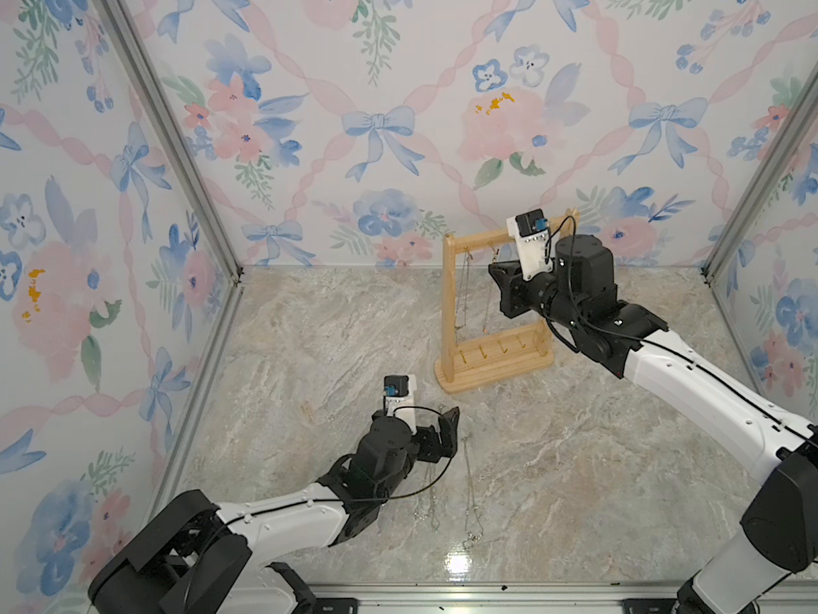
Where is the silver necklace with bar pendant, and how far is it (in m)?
(468, 253), 0.779 m
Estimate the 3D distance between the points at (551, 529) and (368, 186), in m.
0.77
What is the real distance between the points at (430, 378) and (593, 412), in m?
0.33
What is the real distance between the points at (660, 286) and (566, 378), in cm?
36.9
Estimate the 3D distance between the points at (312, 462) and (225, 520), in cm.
45.4
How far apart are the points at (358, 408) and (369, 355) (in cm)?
13.0
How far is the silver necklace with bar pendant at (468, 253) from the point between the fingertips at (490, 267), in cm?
4.6
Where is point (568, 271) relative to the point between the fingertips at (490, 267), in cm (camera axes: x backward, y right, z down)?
18.9, 7.8, 2.5
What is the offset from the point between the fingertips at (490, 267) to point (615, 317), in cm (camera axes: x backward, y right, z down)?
19.3, 13.4, 8.1
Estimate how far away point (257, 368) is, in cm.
105.4
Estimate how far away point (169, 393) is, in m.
0.99
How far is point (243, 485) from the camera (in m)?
0.90
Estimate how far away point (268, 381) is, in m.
1.03
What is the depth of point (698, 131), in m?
0.99
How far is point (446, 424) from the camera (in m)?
0.77
